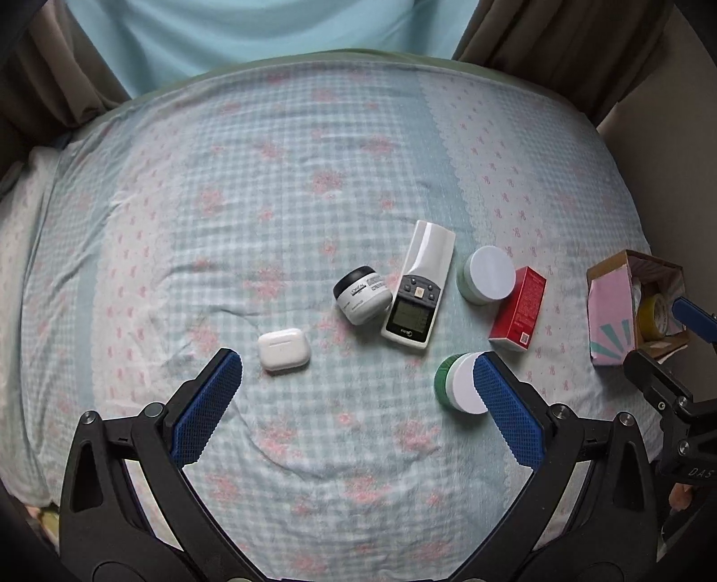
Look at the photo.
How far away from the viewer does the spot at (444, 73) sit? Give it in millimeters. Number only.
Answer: 463
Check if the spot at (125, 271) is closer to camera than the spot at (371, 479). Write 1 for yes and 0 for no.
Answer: 0
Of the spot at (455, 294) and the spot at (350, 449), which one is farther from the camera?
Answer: spot at (455, 294)
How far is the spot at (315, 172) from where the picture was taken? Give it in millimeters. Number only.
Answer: 375
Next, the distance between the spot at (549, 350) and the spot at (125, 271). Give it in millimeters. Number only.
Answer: 645
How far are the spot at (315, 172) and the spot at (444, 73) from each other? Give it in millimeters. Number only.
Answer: 393
